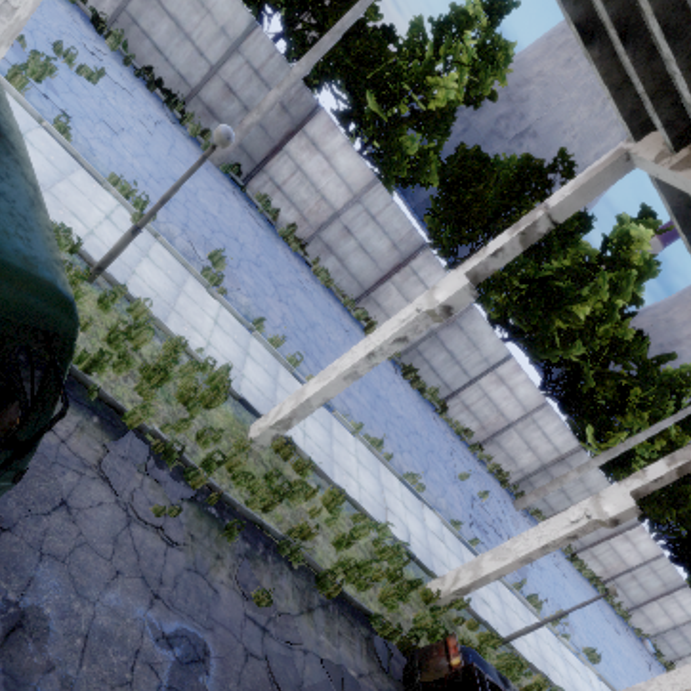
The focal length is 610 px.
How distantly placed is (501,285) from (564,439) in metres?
7.57

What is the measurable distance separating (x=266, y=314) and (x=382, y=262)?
8632 millimetres

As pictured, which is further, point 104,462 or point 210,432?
point 210,432

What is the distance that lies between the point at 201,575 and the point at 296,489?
344 cm

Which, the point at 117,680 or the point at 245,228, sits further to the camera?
the point at 245,228

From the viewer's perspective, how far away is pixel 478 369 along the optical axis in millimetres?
26351

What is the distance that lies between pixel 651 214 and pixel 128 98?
21.9 m

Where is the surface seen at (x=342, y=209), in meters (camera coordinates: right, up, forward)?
(-0.19, 4.71, 23.20)

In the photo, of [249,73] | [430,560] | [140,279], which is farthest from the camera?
[249,73]

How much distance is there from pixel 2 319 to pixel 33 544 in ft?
14.2

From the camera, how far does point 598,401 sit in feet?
110

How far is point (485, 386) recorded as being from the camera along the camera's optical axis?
26.7 metres

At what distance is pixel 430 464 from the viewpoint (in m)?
20.6

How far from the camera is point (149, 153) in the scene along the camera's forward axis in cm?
1695

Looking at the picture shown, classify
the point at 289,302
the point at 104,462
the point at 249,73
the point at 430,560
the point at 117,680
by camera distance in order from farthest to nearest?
1. the point at 249,73
2. the point at 289,302
3. the point at 430,560
4. the point at 104,462
5. the point at 117,680

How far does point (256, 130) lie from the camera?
21.9 m

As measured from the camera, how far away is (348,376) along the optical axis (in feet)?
35.5

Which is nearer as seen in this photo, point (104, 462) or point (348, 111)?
point (104, 462)

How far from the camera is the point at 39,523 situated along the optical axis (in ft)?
20.9

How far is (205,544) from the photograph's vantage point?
8.43 m

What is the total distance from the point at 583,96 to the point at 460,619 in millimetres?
86068

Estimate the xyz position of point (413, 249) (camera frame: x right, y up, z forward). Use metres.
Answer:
(2.44, 3.39, 24.01)

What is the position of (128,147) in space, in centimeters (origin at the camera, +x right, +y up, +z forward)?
(-547, 480, 1596)
